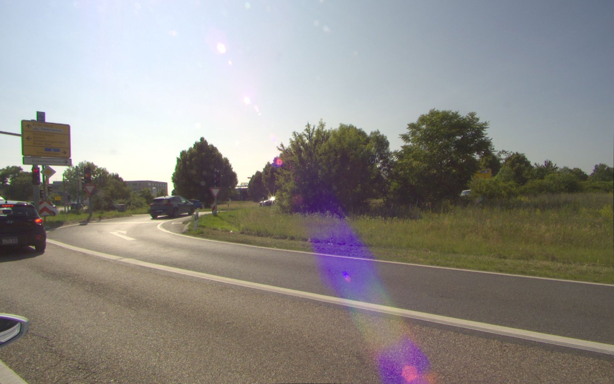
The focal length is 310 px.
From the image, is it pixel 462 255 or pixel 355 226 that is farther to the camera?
pixel 355 226

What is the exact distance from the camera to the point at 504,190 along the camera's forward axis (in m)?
36.4

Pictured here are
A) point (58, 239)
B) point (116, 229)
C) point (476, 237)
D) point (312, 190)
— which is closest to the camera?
point (476, 237)

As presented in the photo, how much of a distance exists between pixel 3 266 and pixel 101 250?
245cm

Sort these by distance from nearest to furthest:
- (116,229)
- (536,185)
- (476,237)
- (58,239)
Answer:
(476,237), (58,239), (116,229), (536,185)

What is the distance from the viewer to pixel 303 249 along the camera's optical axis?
9.67 metres

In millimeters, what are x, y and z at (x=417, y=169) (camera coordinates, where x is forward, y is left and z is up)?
(29118, -10208, 2497)

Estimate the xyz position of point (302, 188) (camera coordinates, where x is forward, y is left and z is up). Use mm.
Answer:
(22821, 398, 659)

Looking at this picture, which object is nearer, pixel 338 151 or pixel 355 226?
pixel 355 226

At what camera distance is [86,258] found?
8123mm

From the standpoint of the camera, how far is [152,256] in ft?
27.8

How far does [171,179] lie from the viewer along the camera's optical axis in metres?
47.6

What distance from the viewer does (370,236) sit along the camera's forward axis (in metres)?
11.7

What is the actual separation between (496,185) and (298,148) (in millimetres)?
27403

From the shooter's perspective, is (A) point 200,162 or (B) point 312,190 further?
(A) point 200,162

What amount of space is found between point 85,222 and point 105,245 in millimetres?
11197

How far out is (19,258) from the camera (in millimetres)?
8041

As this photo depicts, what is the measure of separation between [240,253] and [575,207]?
911 inches

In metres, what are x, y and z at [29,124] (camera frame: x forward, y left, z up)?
(20.47, 18.10, 4.62)

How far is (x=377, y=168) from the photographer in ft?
97.9

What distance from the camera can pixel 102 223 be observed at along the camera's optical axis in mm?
18997

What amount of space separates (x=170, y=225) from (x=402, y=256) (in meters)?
13.3

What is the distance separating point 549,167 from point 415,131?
38.0 meters
